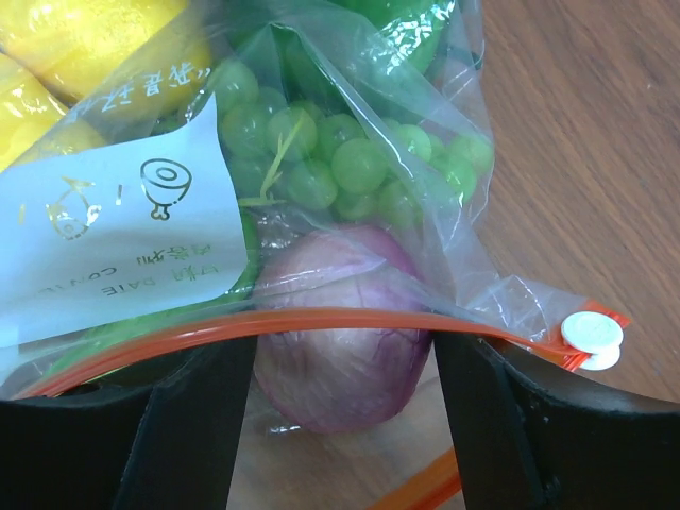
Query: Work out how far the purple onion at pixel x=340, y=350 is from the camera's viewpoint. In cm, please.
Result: Relative to the camera, the purple onion at pixel x=340, y=350 sits at a depth of 11.7 cm.
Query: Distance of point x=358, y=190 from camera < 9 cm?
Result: nope
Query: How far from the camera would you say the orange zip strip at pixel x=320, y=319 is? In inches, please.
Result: The orange zip strip at pixel x=320, y=319 lies at roughly 4.2 in from the camera.
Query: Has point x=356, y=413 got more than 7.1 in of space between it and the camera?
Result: nope
